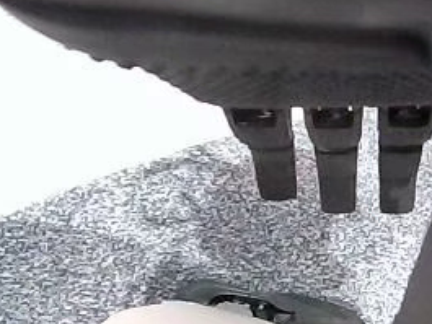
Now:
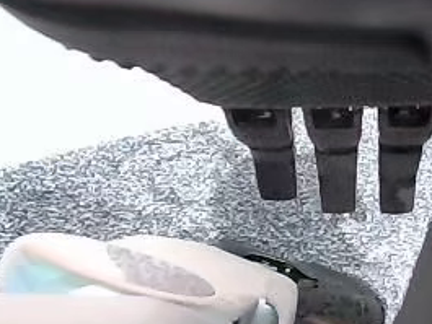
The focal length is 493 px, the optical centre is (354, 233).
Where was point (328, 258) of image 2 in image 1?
[304, 283]
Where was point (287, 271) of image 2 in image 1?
[261, 308]
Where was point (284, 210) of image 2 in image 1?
[252, 242]
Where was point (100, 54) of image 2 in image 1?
on the gripper
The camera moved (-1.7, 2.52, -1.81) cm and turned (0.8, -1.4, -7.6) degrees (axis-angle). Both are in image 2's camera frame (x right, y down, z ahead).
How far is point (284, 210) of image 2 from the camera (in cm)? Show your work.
Same point in image 1: (252, 242)
Lens distortion: small
Without the rotation = (252, 242) rotated by (-0.8, 1.4, 7.6) degrees = (264, 236)
Shift in y = 236 - 210 = 26 px
Pixels from centre = 236 - 233 = 3 px
Depth = (focal length * move down - pixels from centre * move ahead) / shift = (493 * 2.52 - 3 * (-1.81)) / 26 = (1242.36 - (-5.43)) / 26 = 1247.79 / 26 = 48.0 cm
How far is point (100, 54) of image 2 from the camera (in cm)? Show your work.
Same point in image 1: it moves with the camera, so can't triangulate
Depth by eye ~ 6.4 cm
